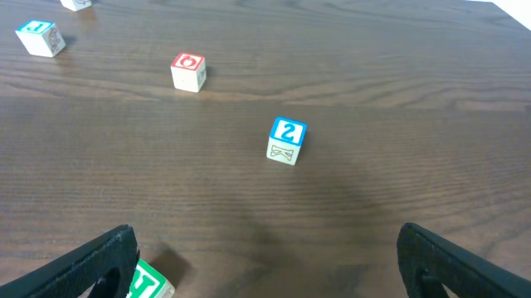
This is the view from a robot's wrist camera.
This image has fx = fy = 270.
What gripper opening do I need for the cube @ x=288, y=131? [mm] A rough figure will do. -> about 29 mm
